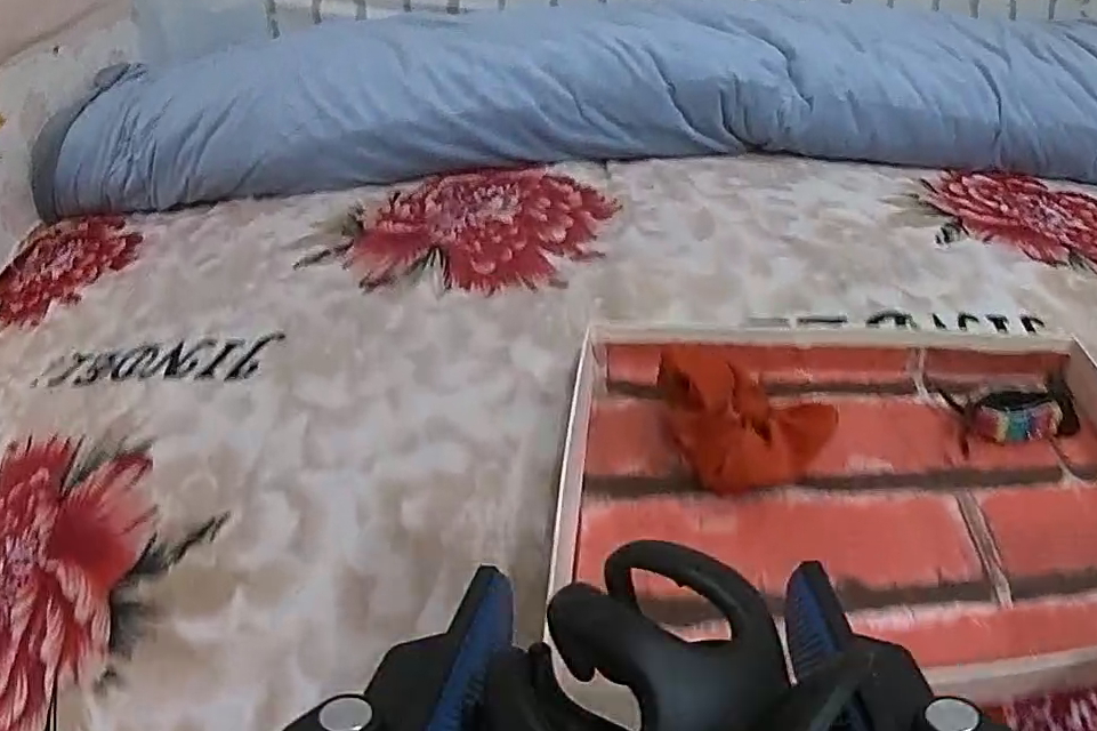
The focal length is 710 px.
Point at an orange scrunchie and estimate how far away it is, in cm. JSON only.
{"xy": [737, 441], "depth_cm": 34.7}
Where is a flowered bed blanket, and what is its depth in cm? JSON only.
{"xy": [211, 457], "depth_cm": 37.9}
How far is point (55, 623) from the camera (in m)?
0.269
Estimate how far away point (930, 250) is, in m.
0.574
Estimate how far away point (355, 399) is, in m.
0.423
